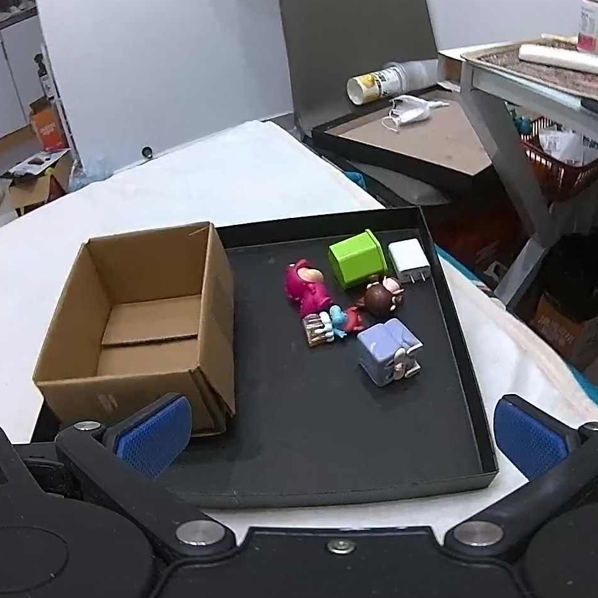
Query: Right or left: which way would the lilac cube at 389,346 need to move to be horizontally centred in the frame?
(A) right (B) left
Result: B
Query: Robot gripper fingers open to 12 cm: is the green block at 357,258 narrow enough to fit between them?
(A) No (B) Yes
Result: B
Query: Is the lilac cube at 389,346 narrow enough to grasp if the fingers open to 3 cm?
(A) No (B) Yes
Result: A
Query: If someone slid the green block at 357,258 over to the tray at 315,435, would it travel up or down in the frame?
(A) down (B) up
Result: A
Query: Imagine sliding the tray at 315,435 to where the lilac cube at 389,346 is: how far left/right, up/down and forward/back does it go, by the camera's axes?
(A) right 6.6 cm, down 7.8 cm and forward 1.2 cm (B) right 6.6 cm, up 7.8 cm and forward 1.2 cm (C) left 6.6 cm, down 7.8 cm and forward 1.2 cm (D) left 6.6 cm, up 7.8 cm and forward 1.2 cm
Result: B
